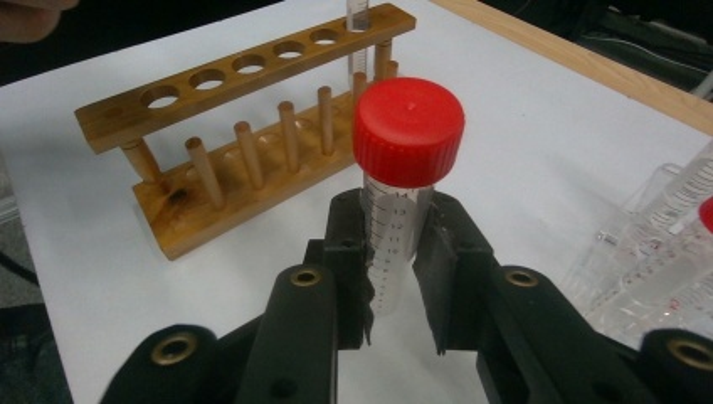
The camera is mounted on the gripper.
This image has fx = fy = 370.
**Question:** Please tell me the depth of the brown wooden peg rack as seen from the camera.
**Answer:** About 26.0 cm.

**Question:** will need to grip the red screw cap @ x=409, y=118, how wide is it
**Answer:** About 1.5 cm.

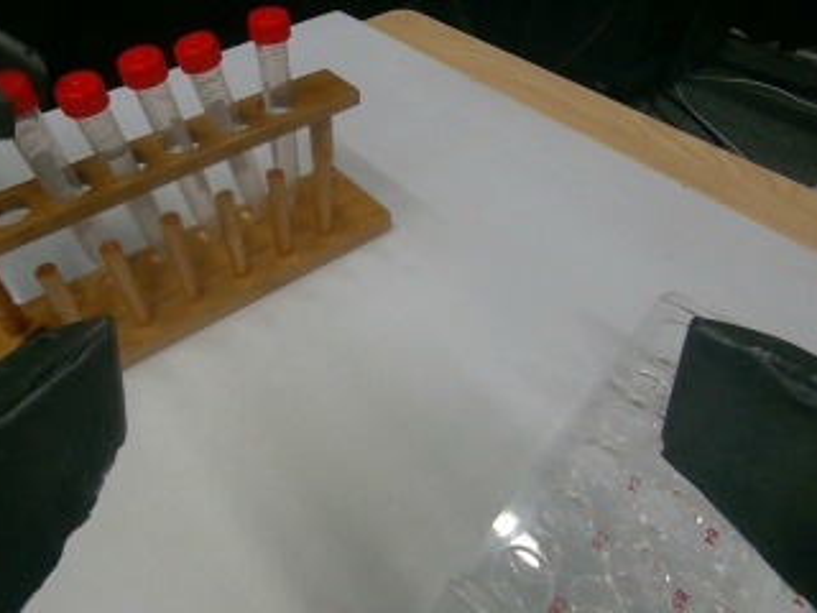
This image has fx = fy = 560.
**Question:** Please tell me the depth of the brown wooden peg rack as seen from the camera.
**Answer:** About 31.4 cm.

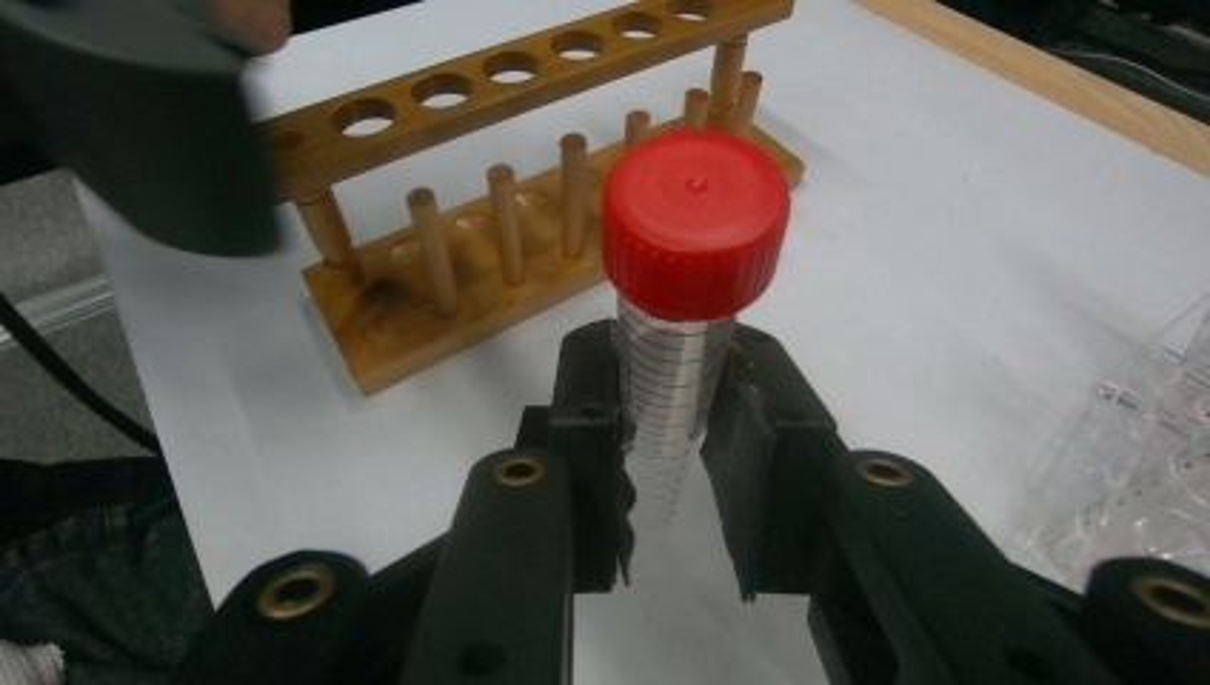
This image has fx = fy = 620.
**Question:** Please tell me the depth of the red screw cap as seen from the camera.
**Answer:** About 5.4 cm.

